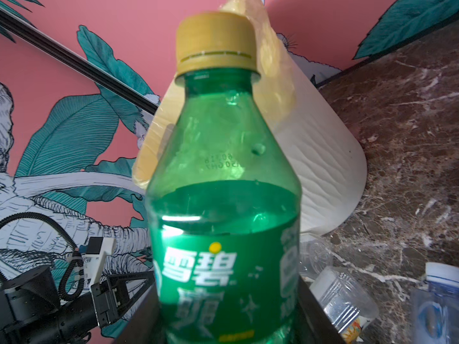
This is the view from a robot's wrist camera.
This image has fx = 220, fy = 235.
The length of the yellow cap at (215,36) is about 0.028 meters.
Side to side, the width of the yellow cap at (215,36) is about 0.017 meters.
The distance between the lens and the bluish bottle at (449,321) is 0.196 meters.
